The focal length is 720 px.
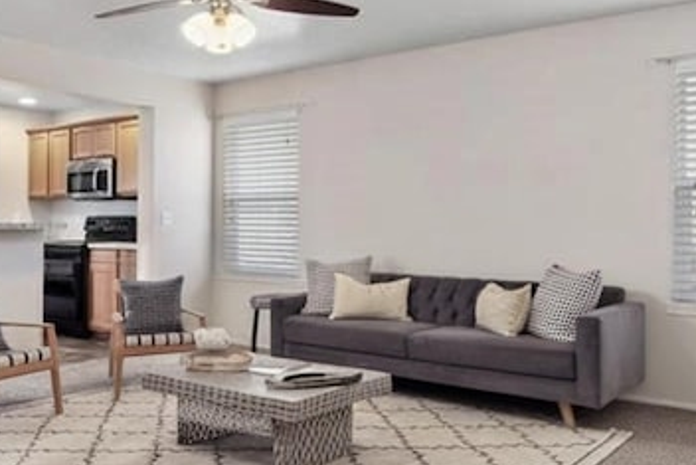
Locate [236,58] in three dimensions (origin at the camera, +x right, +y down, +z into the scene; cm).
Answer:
(-93, -144, 589)

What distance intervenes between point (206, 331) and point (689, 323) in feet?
9.65

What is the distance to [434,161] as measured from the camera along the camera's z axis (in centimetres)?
561

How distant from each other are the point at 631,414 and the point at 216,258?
397 cm

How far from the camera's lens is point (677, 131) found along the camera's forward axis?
15.1 ft

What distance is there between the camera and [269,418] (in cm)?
313

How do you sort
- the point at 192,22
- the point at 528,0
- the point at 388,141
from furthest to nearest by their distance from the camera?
the point at 388,141, the point at 528,0, the point at 192,22

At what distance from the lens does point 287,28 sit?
4.99 m

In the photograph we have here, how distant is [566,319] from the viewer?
4.33 metres

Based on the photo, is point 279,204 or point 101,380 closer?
point 101,380

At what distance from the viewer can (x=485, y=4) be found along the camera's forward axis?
14.9 ft

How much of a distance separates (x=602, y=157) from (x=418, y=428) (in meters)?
2.19

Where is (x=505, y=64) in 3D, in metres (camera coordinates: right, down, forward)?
(1.12, -1.21, 5.25)

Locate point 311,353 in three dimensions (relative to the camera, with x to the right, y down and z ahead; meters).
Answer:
(-0.26, 0.85, 5.06)

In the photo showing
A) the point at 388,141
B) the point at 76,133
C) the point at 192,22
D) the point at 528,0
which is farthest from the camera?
the point at 76,133

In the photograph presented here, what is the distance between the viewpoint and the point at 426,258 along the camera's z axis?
18.6ft

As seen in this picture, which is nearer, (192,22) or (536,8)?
(192,22)

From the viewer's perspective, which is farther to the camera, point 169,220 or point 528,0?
point 169,220

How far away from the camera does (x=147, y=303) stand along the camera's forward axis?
482 cm

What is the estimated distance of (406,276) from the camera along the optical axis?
5656mm

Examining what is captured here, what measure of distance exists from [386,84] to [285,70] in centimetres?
104

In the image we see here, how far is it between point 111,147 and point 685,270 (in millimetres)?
5399

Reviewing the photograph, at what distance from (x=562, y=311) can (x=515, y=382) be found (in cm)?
52
